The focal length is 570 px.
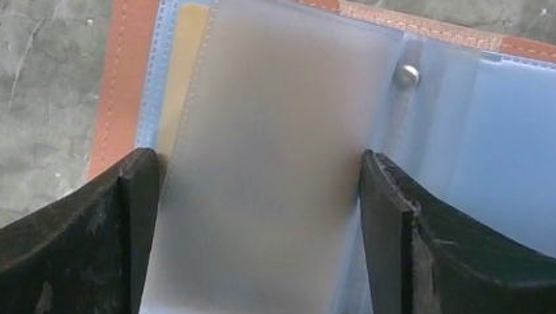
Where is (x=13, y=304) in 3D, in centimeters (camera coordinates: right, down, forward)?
(-3.2, 1.8, 7.0)

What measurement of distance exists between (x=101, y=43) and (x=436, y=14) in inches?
3.63

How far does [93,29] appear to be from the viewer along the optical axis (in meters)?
0.155

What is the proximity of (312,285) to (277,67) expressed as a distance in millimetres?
63

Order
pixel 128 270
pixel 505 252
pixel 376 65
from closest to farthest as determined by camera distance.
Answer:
pixel 505 252 → pixel 128 270 → pixel 376 65

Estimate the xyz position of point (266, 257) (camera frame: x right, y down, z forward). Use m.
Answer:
(-0.003, 0.028, 0.163)

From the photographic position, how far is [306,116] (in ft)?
0.495

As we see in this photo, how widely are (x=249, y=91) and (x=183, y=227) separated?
0.043 m

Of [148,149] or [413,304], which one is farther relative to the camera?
[148,149]

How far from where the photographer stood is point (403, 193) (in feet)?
0.367

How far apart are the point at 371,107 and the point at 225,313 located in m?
0.073

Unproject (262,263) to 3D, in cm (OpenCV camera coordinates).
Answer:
(-0.4, 3.0, 16.3)

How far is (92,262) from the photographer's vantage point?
0.097m

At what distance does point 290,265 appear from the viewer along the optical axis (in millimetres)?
163

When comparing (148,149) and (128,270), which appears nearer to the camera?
(128,270)

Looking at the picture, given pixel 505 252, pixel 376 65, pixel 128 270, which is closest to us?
pixel 505 252

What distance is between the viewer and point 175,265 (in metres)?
0.166

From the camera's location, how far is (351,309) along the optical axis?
16.5 cm

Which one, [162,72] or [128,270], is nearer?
[128,270]

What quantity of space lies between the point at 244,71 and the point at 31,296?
0.089m

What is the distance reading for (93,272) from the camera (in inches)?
3.86

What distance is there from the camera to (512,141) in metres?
0.150

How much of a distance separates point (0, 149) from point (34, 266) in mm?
101
